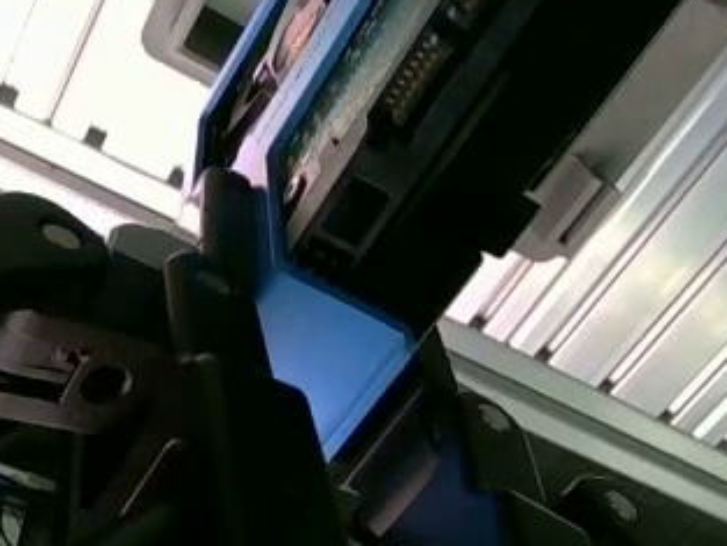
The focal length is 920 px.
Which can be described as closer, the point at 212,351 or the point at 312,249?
the point at 212,351

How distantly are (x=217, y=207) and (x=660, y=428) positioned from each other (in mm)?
404

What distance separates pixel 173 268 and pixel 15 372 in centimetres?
2.4

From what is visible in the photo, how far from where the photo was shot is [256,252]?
137 mm

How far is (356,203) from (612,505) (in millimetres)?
52

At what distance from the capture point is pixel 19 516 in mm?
1318

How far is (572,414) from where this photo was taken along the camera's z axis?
1.585 feet

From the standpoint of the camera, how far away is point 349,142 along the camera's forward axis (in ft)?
0.430

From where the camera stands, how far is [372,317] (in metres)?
0.134

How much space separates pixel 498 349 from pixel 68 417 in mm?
366

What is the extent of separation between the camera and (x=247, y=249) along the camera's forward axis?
0.447 ft

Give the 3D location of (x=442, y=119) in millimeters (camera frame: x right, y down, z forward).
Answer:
(10, -20, 125)

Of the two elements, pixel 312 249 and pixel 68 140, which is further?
pixel 68 140

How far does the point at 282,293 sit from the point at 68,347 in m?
0.035

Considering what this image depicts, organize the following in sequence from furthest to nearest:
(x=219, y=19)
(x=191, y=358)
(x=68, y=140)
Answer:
(x=68, y=140) > (x=219, y=19) > (x=191, y=358)

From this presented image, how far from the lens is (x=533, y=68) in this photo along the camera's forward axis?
0.396ft

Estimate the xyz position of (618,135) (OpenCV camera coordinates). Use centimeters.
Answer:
(10.5, -5.7, 40.7)

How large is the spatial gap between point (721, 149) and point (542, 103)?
0.330 meters

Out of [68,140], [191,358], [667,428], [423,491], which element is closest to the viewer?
[191,358]

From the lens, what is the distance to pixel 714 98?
41.3 centimetres

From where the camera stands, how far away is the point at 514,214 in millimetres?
130

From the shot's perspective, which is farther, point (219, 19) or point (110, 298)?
point (219, 19)

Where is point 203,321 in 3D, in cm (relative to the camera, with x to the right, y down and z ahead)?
(-1.9, 0.6, 10.6)
